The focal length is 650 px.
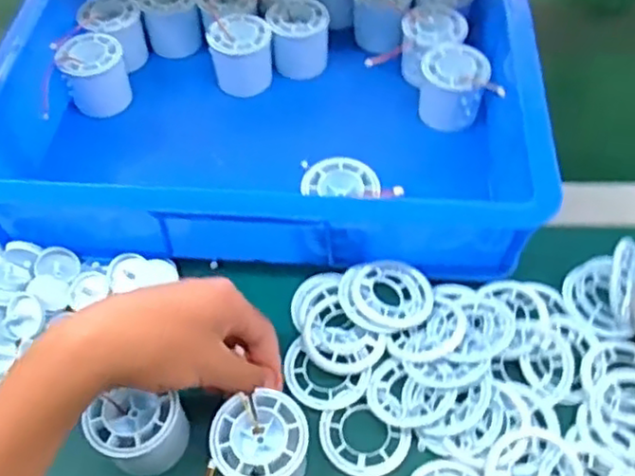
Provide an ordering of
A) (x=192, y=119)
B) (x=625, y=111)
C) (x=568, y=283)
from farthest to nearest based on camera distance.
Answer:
(x=625, y=111), (x=192, y=119), (x=568, y=283)

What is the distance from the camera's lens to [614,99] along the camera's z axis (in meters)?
1.485

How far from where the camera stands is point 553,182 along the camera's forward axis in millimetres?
416

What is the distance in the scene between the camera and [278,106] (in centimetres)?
62.3

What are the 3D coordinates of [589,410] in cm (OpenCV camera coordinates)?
(17.3, 10.9, 41.1)

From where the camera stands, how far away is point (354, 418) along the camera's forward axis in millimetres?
423

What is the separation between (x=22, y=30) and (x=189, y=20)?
15.2 centimetres

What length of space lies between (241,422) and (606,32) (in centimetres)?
141.5

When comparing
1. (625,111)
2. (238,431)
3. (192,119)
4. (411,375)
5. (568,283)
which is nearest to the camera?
(238,431)

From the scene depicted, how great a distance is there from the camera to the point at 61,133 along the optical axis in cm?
55.8

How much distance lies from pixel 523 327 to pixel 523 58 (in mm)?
201

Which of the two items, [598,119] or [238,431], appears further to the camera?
[598,119]

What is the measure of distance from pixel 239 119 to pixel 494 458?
383 millimetres

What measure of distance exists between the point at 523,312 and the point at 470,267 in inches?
1.88

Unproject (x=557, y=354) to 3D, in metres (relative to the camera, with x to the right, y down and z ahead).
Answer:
(0.159, 0.077, 0.427)

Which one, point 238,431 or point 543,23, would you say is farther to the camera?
point 543,23

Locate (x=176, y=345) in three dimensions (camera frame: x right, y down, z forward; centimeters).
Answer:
(-7.5, 5.7, 34.2)

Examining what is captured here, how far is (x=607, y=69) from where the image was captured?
1.479 meters

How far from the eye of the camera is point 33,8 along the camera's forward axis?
20.67 inches

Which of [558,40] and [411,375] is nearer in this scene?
[411,375]

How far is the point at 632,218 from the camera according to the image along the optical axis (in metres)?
0.564

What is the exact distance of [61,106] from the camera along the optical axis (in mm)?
561

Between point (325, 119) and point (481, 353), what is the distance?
0.298 meters
